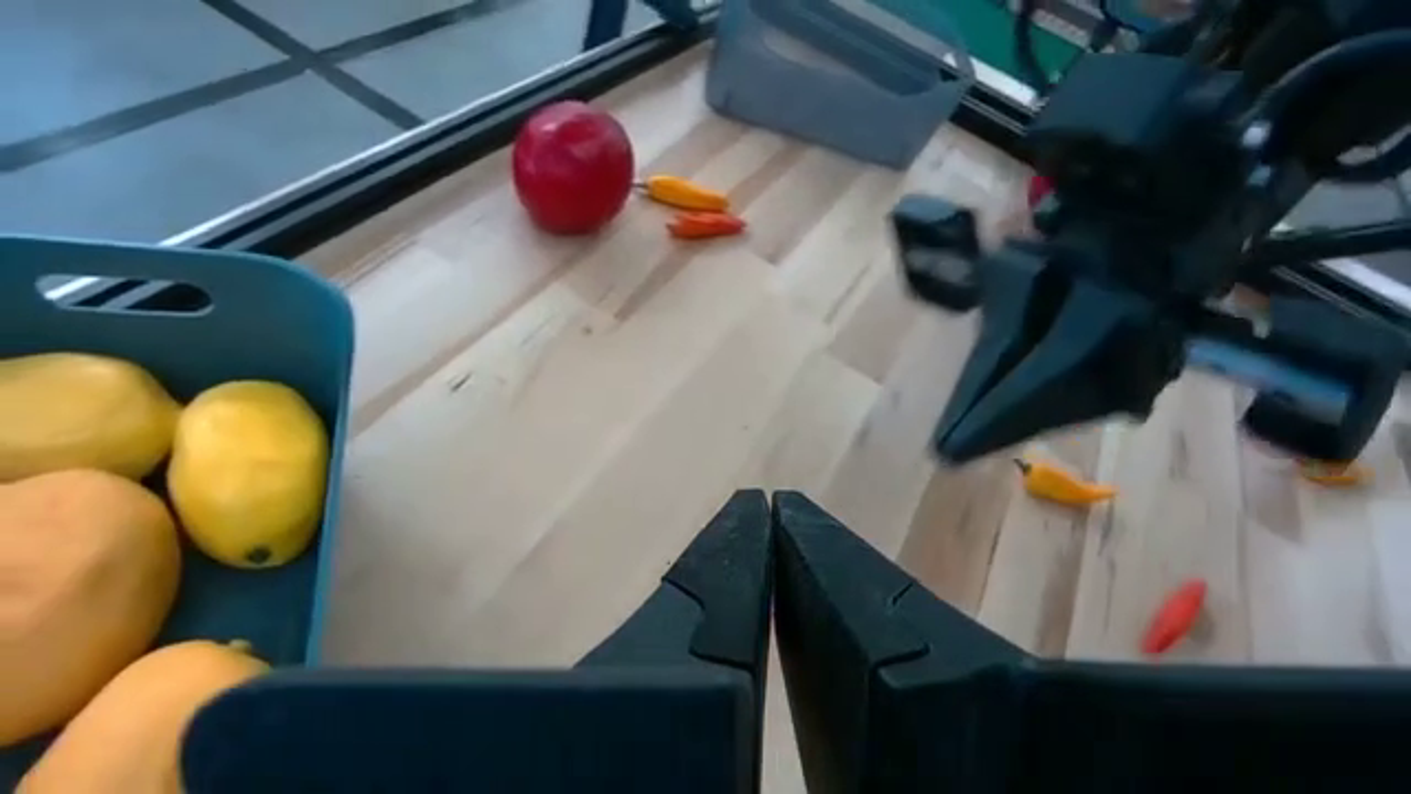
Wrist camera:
> Considering only the vertical axis of the image, is the lemon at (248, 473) down or up from the red pepper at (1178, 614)?
up
> Is the 3 centimetres opening of the gripper too small for the red fruit at (576, 166)? True or false?
true
> In comparison with the red fruit at (576, 166), is the lemon positioned left or right in the photo?
left
> Which side of the image would the red fruit at (576, 166) move toward on its way to the red pepper, the left or the right?
right
> If the robot picked up the red pepper, which way would it have to carry it in the image to reach the red fruit at (576, 166), down or up?
up
> For the red fruit at (576, 166) to reach the lemon, which depth direction relative to the camera is needed: farther or closer?
closer
